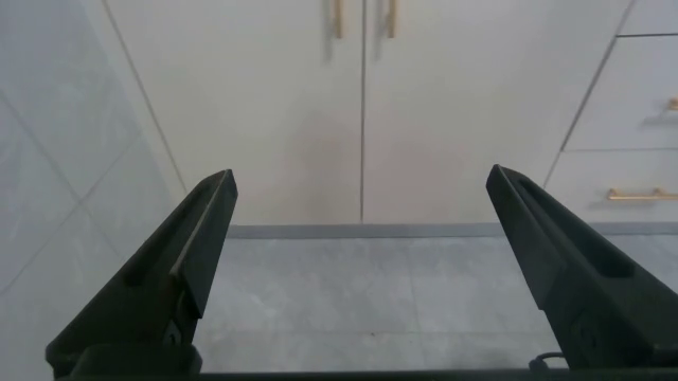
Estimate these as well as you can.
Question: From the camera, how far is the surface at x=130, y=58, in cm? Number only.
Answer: 57

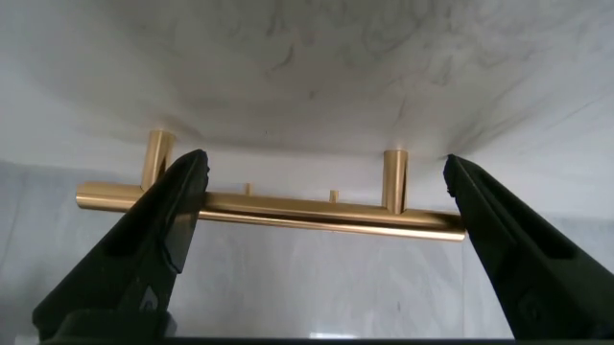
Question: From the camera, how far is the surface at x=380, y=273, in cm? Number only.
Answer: 51

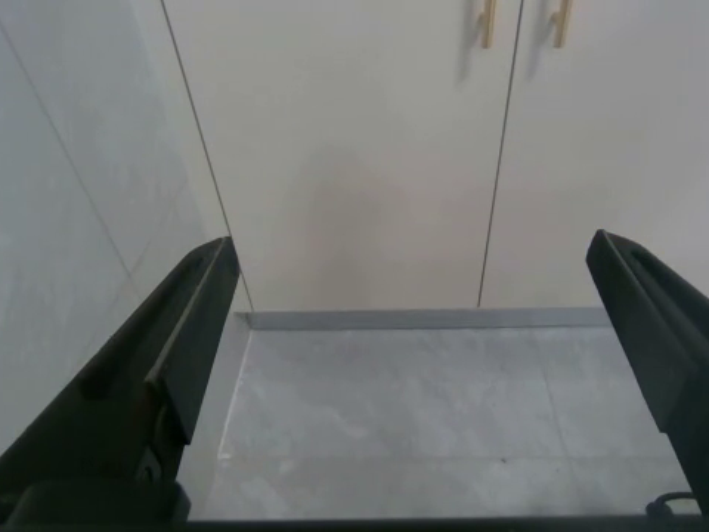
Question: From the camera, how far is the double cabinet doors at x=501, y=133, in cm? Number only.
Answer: 61

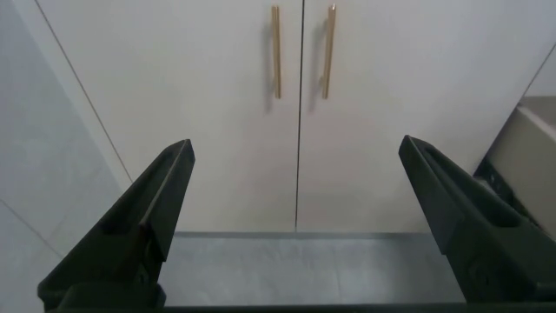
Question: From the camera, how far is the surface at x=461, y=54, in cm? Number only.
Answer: 45

